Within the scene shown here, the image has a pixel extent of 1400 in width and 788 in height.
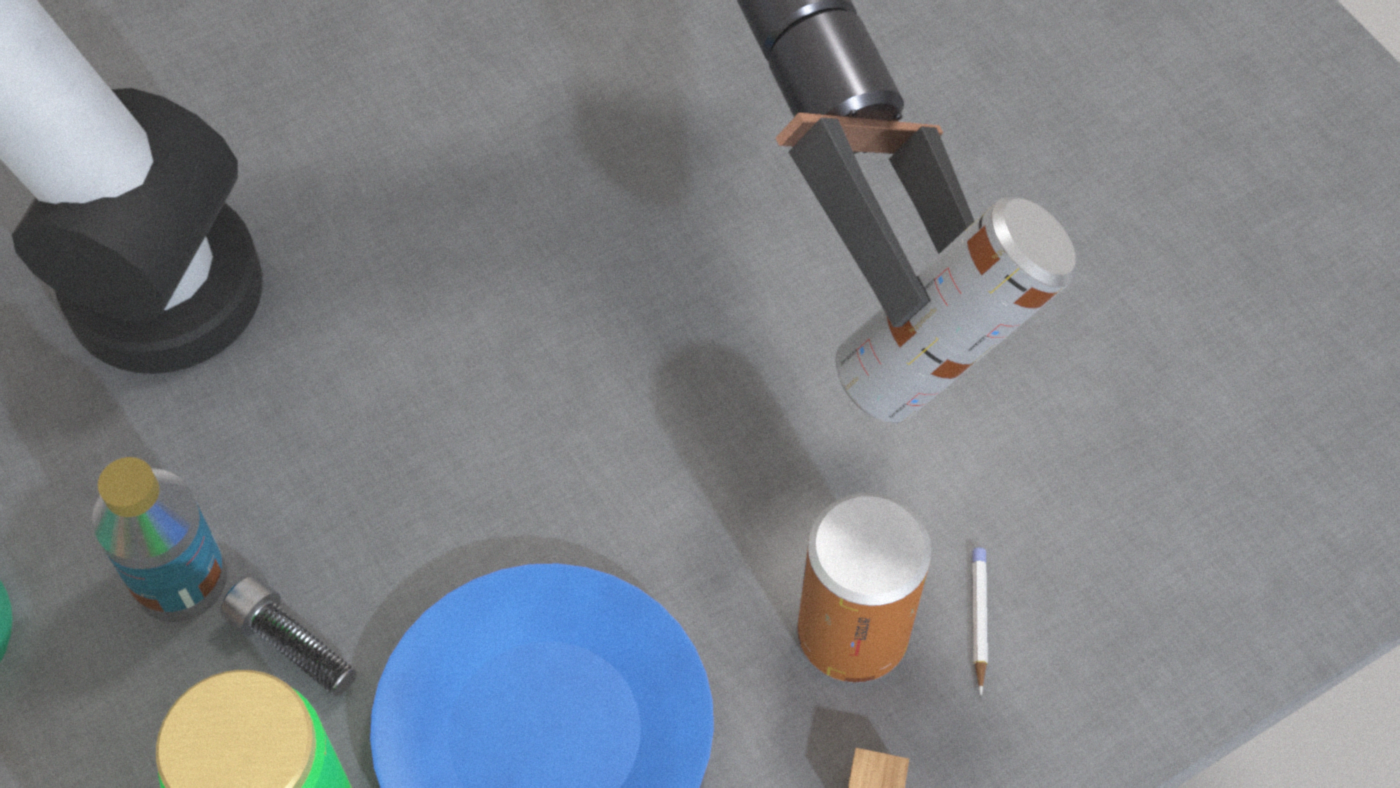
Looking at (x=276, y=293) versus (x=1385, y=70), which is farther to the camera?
(x=1385, y=70)

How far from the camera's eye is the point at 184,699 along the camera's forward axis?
3.143 feet

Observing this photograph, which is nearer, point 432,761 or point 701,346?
point 432,761

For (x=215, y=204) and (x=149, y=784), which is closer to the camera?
(x=149, y=784)

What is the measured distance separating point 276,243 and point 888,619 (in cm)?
49.7

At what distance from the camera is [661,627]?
1112 mm

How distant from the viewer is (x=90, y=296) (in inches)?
45.74

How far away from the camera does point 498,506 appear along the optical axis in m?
1.171

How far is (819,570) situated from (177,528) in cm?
35.5

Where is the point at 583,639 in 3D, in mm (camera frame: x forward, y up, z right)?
(1122, -144, -68)

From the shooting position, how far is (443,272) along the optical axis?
1255 millimetres

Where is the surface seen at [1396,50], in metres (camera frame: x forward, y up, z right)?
(2.126, 0.381, 0.773)

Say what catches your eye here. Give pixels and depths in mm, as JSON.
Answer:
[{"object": "pencil", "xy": [979, 614], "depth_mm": 1130}]

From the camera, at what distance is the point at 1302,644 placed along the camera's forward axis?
3.708ft

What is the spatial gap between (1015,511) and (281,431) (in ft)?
1.500

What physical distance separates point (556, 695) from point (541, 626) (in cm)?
4.3

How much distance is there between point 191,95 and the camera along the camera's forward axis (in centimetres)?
132.5

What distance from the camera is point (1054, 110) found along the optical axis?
52.14 inches
